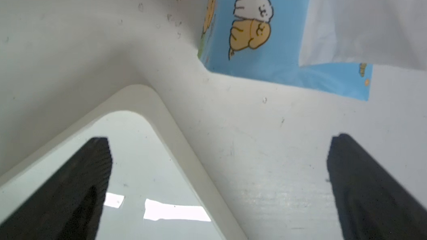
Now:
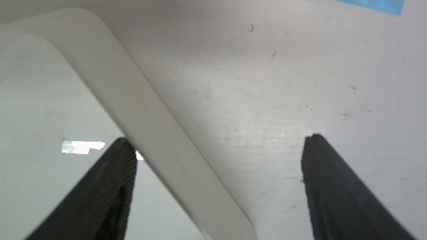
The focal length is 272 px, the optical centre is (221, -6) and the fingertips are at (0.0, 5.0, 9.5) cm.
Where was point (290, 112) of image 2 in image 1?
[296, 170]
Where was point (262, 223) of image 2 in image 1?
out of view
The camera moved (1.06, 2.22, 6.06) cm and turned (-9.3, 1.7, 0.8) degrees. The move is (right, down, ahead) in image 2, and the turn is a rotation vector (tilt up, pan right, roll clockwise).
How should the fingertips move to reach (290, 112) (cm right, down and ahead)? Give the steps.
In image 1: (296, 170)
Lens distortion: small
Corrected for the turn = (296, 170) rotated by (9.3, -1.7, -0.8) degrees = (283, 111)
Parallax in x = 283 - 290 = -7 px, too small to triangulate
Depth by eye ≈ 16.4 cm
Right of the camera ≈ 4.1 cm
Down from the camera ≈ 6.7 cm
From the fingertips = (right, down, depth) - fingertips = (4.1, 6.7, 16.4) - (0.0, 5.0, 9.5) = (4.1, 1.7, 6.9) cm
Would closing now pinch that exact spot? no
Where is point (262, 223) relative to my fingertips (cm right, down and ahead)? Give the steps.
In image 1: out of view, so can't triangulate
Depth by eye ≈ 16.5 cm
Right of the camera ≈ 2.5 cm
Down from the camera ≈ 13.1 cm
From the fingertips = (right, down, depth) - fingertips = (2.5, 13.1, 16.5) - (0.0, 5.0, 9.5) = (2.5, 8.1, 7.0) cm
Would closing now pinch that exact spot? no
